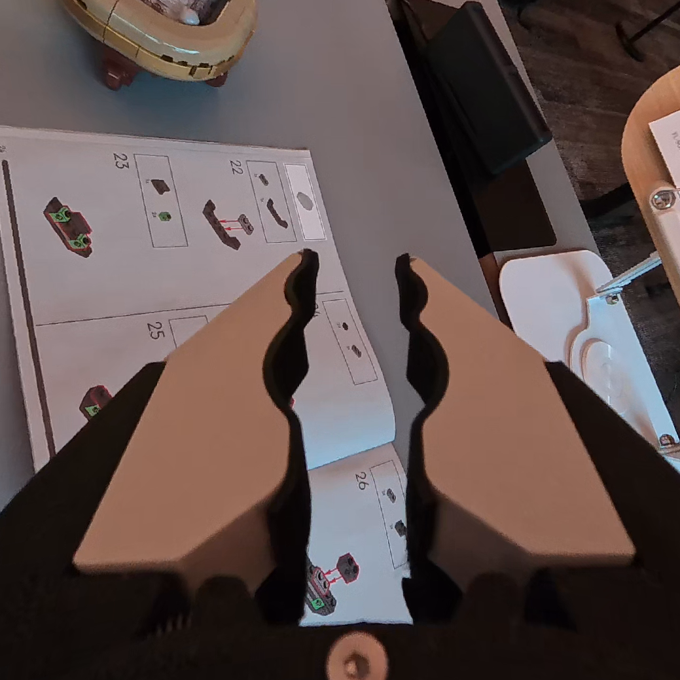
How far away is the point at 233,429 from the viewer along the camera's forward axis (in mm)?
83

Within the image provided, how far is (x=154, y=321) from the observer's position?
26.2 cm

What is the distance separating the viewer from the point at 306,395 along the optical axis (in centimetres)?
28.7

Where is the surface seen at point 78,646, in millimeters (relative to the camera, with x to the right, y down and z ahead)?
(-27, 32, 60)

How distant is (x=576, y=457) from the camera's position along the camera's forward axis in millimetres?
76

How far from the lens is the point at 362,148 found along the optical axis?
37.1 centimetres

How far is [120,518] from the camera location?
0.235 feet

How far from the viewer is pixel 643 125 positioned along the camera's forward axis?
0.994ft

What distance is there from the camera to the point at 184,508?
0.238 ft

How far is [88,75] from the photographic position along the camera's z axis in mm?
279

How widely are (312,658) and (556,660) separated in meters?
0.023

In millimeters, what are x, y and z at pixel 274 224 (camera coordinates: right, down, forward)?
(-38, -72, 315)

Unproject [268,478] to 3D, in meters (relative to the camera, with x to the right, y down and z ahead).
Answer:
(-0.010, 0.018, 0.075)

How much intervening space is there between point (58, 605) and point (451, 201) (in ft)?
1.276
